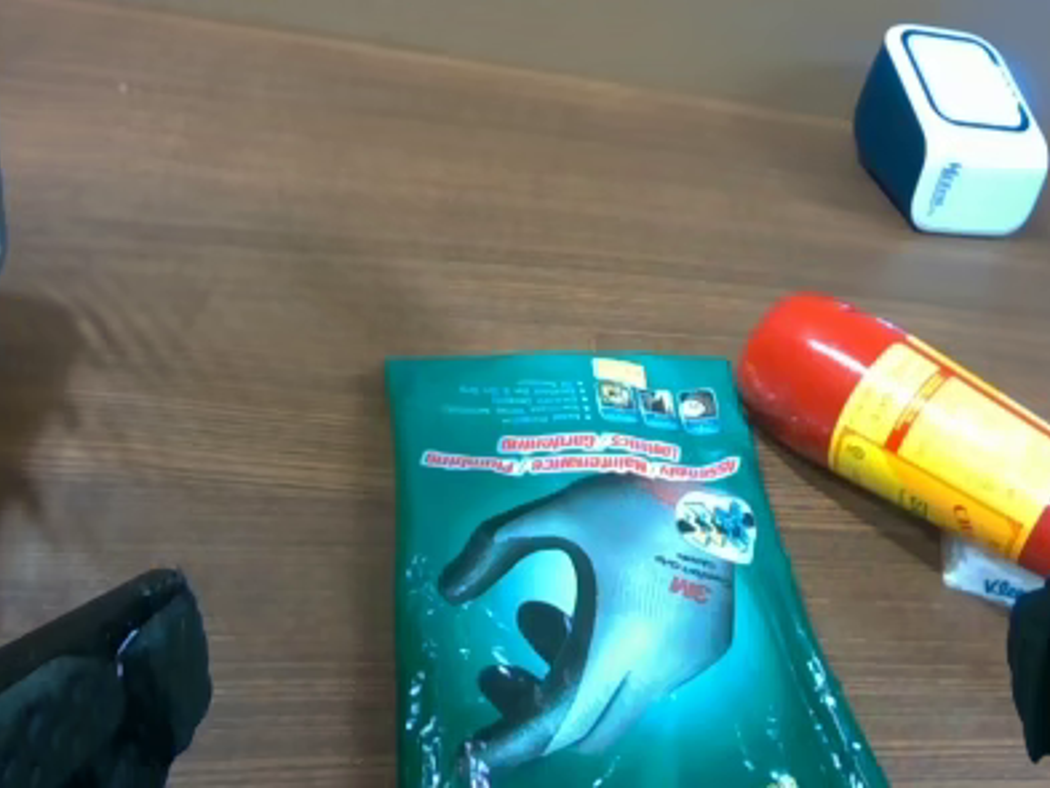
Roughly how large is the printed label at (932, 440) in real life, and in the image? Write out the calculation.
Real size ≈ 7.1 cm
Edges: (856, 392), (1042, 509)
Apparent size = √((1042 - 856)² + (509 - 392)²) = 220 px
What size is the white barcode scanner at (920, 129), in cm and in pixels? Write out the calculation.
Real size ≈ 11.0 cm
Edges: (856, 129), (1037, 129)
Apparent size = 1037 - 856 = 181 px
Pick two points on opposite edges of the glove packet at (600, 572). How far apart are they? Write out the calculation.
Real size ≈ 12.5 cm
Edges: (399, 579), (789, 567)
Apparent size = √((789 - 399)² + (579 - 567)²) = 390 px
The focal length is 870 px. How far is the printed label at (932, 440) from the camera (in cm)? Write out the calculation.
Distance from the camera = focal length · real size / apparent size = 870 · 7.1 / 220 = 28.1 cm
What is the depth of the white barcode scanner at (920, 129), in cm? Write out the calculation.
Distance from the camera = focal length · real size / apparent size = 870 · 11.0 / 181 = 52.9 cm
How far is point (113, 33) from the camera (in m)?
0.522
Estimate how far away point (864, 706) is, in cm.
27.0
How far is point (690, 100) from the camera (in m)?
0.615
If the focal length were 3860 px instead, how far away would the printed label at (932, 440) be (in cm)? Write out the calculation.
Distance from the camera = focal length · real size / apparent size = 3860 · 7.1 / 220 = 124.6 cm
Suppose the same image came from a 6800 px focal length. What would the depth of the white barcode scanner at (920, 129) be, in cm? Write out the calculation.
Distance from the camera = focal length · real size / apparent size = 6800 · 11.0 / 181 = 413.3 cm
